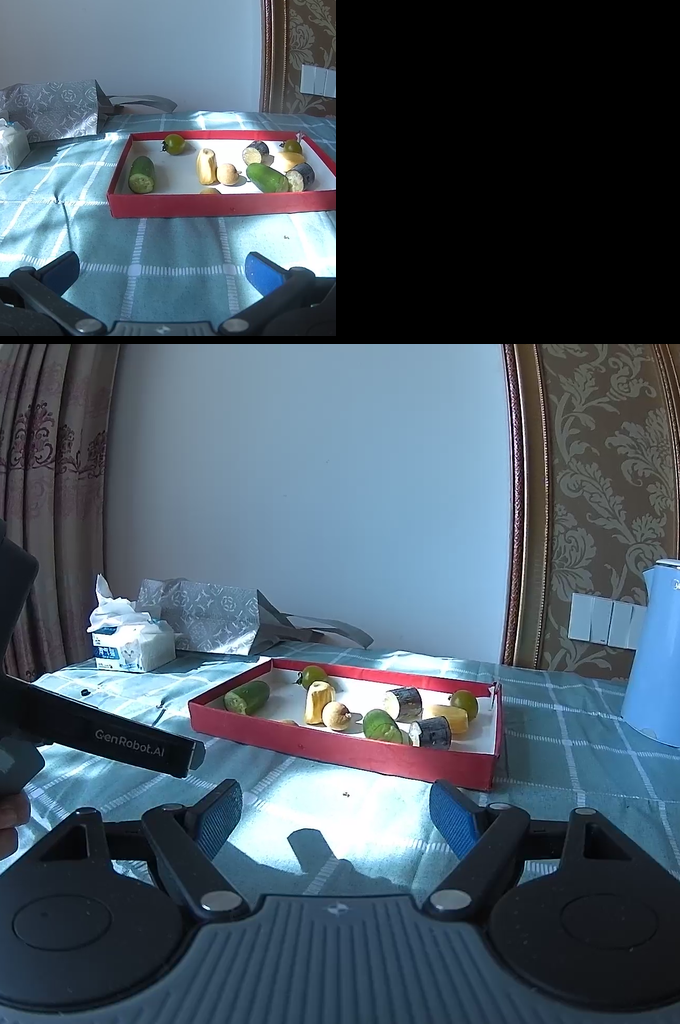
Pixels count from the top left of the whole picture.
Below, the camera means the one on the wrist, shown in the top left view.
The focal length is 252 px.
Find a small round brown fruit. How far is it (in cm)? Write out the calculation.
Pixel: (226, 175)
Edge pixels: (227, 163), (227, 186)
Apparent size = 186 − 163 = 23 px
Physical size ≈ 3.0 cm
Distance = focal length × physical size ÷ apparent size = 252 × 3.0 ÷ 23 = 32.9 cm
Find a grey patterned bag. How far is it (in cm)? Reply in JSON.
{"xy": [46, 111], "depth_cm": 47.9}
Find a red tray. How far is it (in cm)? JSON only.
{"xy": [231, 206], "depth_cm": 27.1}
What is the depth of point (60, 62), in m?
0.690
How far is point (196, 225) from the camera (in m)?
0.274
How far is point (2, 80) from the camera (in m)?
0.715
